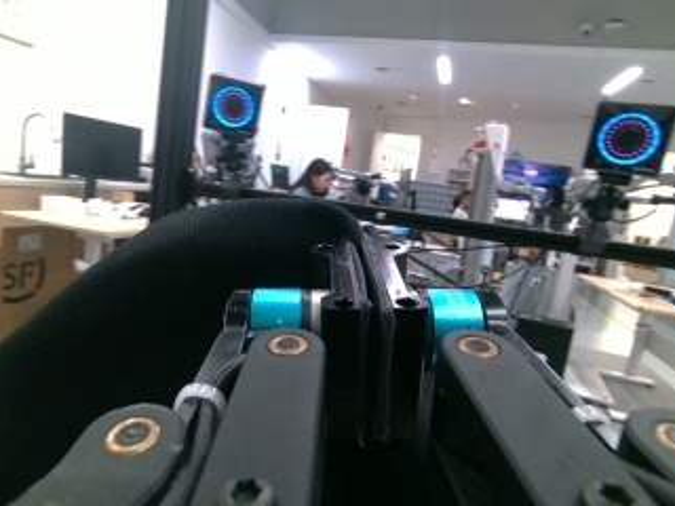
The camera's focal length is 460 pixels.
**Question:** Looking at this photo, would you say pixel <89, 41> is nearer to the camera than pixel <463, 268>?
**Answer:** no

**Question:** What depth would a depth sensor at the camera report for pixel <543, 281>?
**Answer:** 295 centimeters

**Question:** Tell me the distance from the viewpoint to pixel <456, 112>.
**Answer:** 572 centimeters

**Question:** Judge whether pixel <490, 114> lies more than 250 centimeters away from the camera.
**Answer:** yes

